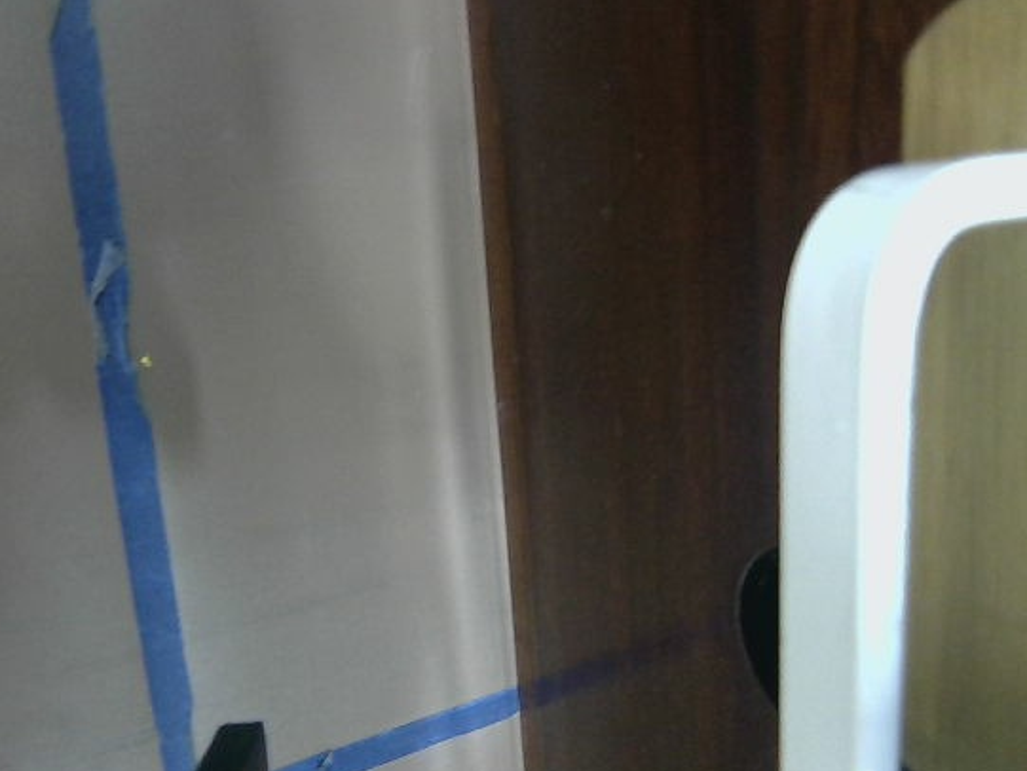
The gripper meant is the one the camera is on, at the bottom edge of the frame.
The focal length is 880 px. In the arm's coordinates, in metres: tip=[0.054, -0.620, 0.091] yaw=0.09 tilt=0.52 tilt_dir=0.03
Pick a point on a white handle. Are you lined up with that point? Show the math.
White handle: pixel (870, 247)
Going straight down, the gripper lands at: (337, 590)
Offset right in the image ≈ 0.011 m
Offset up in the image ≈ 0.084 m
Image right, in the arm's axes = (cos(yaw), sin(yaw)) = (cos(0.09), sin(0.09)) = (0.996, 0.090)
Image up, in the arm's axes = (-sin(yaw), cos(yaw)) = (-0.090, 0.996)
Move = offset right × image right + offset up × image up = 0.011 × (0.996, 0.090) + 0.084 × (-0.090, 0.996) = (0.003, 0.085) m
New position = tip + move = (0.054, -0.620) + (0.003, 0.085) = (0.057, -0.535) m
Length of the move = √(0.003² + 0.085²) = 0.085 m
Lined up (within 0.02 m)? 0.085 ≥ 0.02, so no
